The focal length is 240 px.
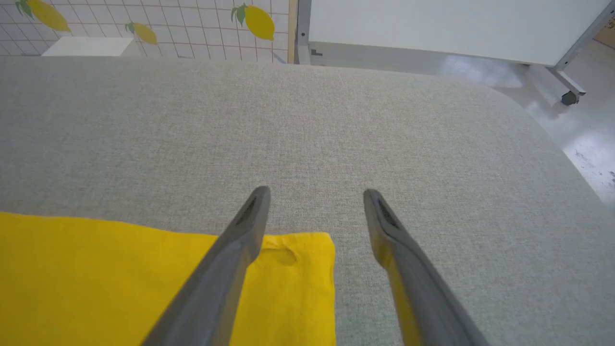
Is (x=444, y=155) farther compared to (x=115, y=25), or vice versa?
(x=115, y=25)

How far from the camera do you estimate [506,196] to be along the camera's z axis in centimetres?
19.3

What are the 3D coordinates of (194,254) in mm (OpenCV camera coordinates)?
(-61, 44, 127)

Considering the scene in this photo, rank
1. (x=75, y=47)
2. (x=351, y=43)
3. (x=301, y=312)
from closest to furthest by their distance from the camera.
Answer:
(x=301, y=312), (x=75, y=47), (x=351, y=43)

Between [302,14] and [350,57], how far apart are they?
0.26 meters

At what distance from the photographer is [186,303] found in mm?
55

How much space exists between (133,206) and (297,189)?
0.342 ft

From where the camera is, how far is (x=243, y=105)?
21.9 cm

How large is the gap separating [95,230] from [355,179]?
6.43 inches

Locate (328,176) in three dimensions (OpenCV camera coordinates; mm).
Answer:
(16, 3, 177)

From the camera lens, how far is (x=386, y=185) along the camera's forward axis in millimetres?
179

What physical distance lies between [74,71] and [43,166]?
135mm

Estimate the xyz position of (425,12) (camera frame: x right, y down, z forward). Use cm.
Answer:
(41.4, -56.2, 81.4)

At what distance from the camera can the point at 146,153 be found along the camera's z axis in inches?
6.73

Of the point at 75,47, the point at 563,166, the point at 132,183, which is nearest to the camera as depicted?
the point at 132,183

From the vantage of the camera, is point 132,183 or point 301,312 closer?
point 301,312

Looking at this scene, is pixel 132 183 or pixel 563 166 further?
pixel 563 166

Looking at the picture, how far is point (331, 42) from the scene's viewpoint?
88.4 centimetres

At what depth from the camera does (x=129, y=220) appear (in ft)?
0.46

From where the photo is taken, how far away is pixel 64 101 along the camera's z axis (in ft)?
0.65

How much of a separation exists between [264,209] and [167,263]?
0.07 metres

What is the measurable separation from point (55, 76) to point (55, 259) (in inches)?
8.28

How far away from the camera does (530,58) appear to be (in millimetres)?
968
